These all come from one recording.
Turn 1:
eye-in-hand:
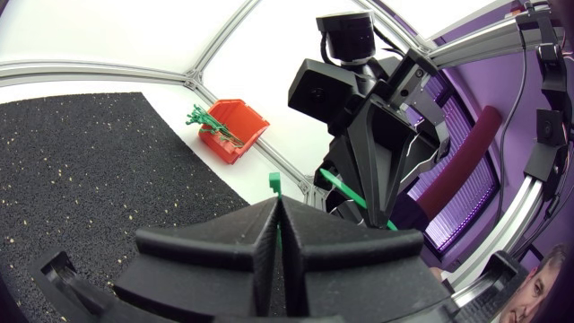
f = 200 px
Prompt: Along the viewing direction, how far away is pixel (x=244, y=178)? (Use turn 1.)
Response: The camera is 56 cm from pixel (x=244, y=178).

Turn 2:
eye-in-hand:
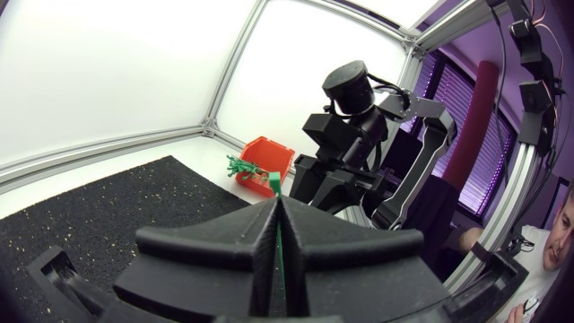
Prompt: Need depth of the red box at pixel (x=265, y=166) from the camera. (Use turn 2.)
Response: Roughly 77 cm from the viewpoint.

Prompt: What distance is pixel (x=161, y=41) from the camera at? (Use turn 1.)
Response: Pixel (x=161, y=41) sits about 53 cm away.

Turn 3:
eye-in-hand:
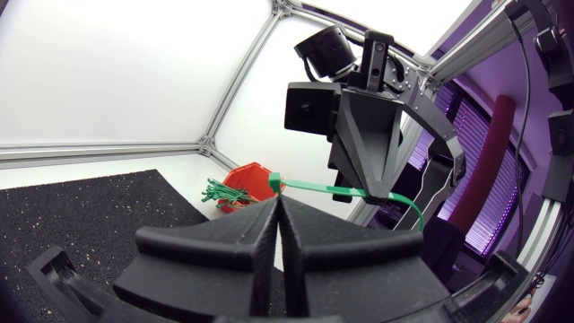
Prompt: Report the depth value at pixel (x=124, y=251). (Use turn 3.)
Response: I'd estimate 24 cm.

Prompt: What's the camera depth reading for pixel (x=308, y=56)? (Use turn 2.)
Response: About 79 cm from the camera.

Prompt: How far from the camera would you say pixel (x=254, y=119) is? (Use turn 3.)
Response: Roughly 85 cm.

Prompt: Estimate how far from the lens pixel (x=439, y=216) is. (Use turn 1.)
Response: Its depth is about 236 cm.

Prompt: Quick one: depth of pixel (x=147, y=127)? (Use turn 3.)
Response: 57 cm from the camera.

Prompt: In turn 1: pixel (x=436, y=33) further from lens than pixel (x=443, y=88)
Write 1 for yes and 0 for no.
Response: 0

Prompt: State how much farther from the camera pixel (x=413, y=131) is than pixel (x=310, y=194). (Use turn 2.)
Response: That's about 190 cm.

